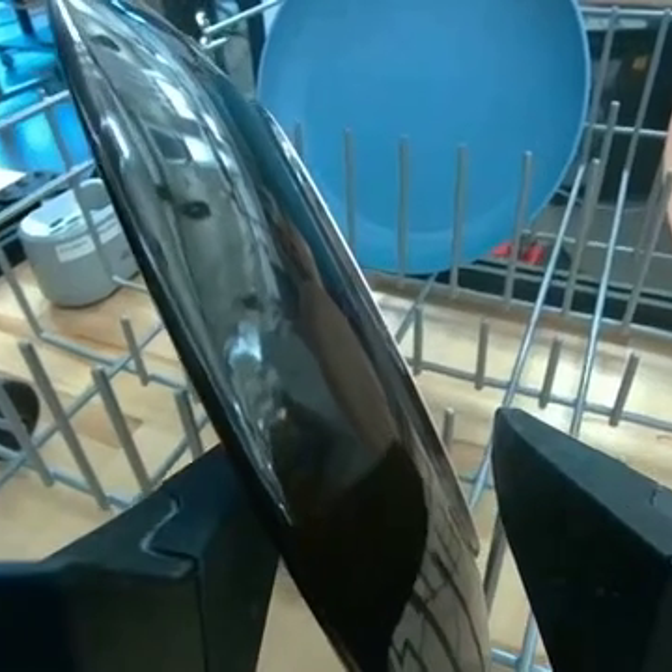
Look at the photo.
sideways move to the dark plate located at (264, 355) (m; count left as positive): 0.02
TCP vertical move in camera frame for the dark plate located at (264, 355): up
